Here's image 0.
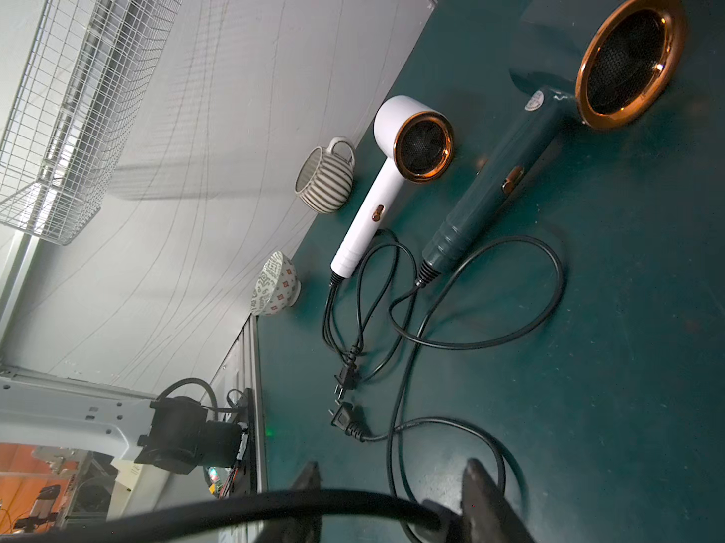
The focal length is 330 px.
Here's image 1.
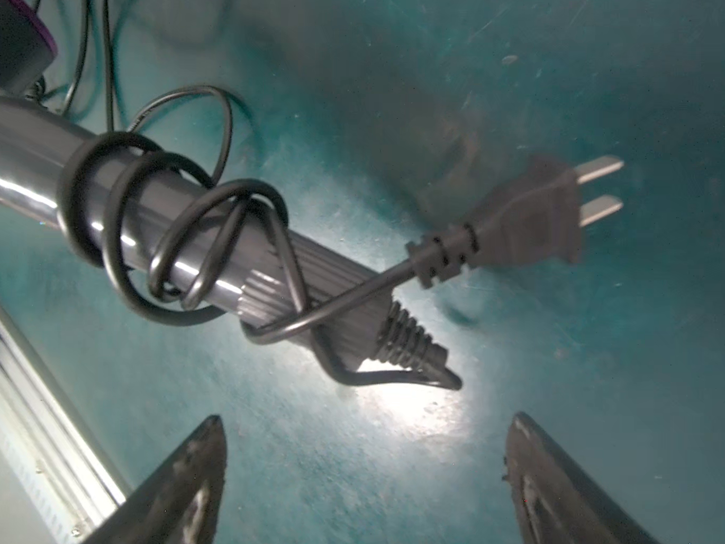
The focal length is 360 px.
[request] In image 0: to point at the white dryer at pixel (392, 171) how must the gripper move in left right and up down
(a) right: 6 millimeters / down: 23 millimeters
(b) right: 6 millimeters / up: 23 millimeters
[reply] b
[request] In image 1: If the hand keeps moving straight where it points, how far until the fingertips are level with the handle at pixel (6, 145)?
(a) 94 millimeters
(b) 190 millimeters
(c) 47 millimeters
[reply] c
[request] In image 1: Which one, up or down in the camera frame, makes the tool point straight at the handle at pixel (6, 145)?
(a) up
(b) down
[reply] a
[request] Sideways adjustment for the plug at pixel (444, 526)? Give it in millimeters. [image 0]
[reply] Right: 16 millimeters
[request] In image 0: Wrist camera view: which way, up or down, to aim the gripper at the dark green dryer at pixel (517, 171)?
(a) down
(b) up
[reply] b
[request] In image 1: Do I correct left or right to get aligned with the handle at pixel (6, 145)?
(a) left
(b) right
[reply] a
